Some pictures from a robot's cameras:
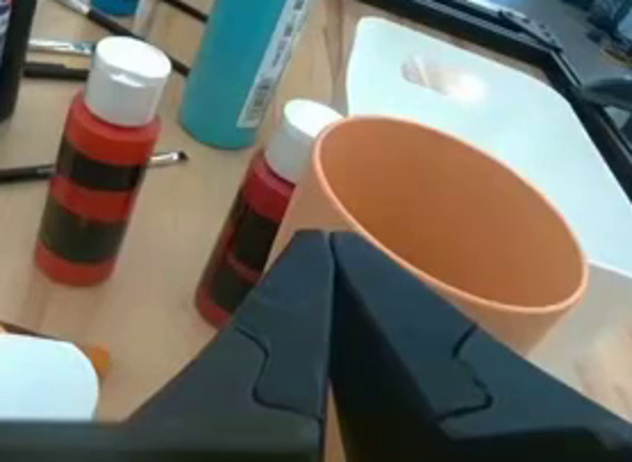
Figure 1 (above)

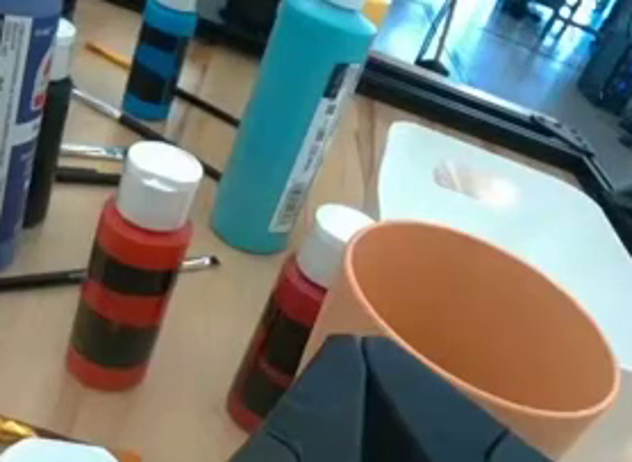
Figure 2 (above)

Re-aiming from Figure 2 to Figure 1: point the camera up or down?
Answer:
down
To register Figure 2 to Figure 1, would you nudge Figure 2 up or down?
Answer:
up
